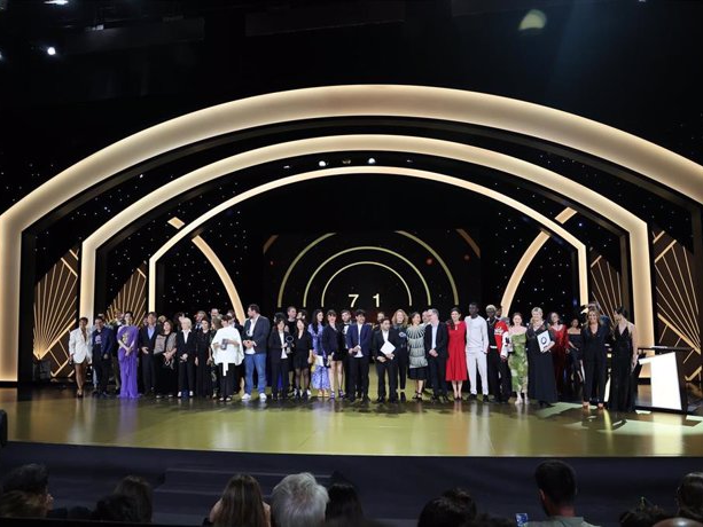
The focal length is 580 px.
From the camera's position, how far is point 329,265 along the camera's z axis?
20112 millimetres

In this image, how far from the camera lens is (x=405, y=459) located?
5.30 metres

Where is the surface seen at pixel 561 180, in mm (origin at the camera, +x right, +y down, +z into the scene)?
(4396, -1741, 12151)

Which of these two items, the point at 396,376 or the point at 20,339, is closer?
the point at 396,376

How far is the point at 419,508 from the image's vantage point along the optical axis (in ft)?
17.1

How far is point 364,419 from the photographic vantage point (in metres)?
7.68

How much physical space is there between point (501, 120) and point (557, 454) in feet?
19.1

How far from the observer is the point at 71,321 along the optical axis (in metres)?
14.1

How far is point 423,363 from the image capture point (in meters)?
9.75

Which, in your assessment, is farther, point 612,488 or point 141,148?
point 141,148

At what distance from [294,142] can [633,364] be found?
7.45 m

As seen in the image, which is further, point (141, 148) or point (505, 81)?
point (141, 148)

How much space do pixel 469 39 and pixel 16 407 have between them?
8663 millimetres

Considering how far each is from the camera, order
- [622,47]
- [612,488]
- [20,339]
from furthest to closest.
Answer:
[20,339] > [622,47] > [612,488]

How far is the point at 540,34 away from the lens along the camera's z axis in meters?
7.38

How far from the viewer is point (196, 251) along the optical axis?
18.4 metres

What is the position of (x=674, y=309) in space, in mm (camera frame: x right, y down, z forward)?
(7278, 1046, 13049)

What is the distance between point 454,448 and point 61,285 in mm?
11893

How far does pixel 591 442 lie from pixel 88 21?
329 inches

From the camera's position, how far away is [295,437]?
250 inches

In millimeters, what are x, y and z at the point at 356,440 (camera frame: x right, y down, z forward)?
(48, 1866, 6117)

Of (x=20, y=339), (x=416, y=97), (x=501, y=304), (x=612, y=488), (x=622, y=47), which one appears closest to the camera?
(x=612, y=488)

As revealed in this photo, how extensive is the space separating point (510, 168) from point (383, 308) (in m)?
8.85
